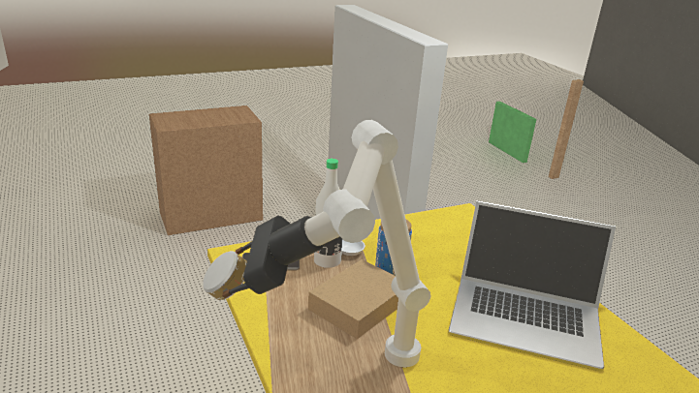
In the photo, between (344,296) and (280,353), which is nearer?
(280,353)

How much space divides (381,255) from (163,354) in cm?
115.1

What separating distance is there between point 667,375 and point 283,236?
94.9cm

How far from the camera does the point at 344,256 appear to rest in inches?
64.71

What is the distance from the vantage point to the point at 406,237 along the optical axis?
111.9 cm

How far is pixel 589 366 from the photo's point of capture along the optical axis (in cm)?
129.4

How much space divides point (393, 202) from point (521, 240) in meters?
0.60

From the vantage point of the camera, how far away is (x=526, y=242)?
1.52 metres

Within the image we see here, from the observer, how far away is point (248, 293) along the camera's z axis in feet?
4.81

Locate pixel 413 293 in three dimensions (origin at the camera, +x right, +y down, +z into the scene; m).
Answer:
(0.129, 0.196, 1.177)

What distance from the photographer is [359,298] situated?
4.550 ft

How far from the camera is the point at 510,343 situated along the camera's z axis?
1.34m

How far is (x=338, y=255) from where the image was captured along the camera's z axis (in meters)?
1.59

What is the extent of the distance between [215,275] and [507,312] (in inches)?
30.37

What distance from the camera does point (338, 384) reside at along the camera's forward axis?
120.8cm

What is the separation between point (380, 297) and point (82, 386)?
51.06 inches

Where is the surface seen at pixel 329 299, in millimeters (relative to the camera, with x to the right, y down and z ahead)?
(-48, 244, 1376)

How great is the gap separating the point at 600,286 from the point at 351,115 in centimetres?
170.5

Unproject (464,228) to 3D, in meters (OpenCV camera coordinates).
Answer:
(0.359, 0.101, 1.829)
